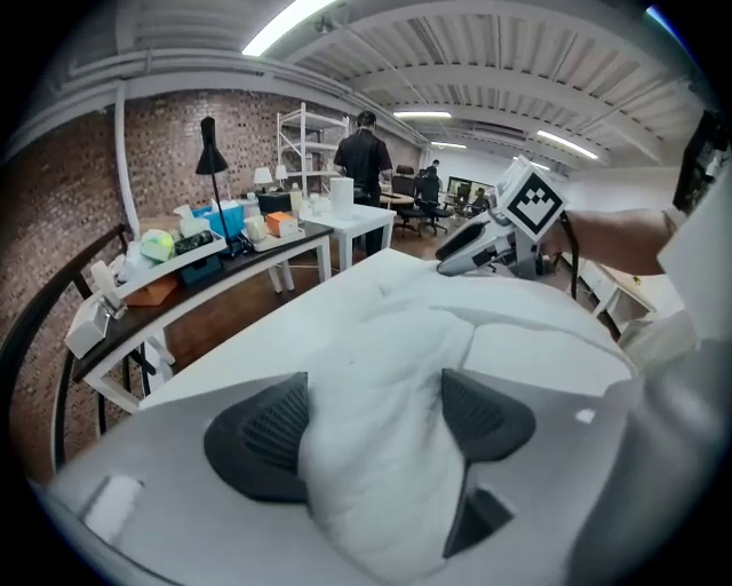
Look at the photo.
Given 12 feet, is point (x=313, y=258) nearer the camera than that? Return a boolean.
true
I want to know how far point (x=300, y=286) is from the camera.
Relative to the camera, point (x=300, y=286) sits at a depth of 5.4 feet.
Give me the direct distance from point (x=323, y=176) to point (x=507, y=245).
Point (x=323, y=176) and point (x=507, y=245) are 11.9 feet apart.
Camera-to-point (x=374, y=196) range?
Point (x=374, y=196) is at a depth of 5.0 feet.
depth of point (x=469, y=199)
Looking through the camera, point (x=469, y=199) is about 17.1 feet away.
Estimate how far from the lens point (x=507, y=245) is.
The camera is separated from point (x=507, y=245) by 0.6 feet.
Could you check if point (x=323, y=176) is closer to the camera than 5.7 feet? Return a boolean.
false
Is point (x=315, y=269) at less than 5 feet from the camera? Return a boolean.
false
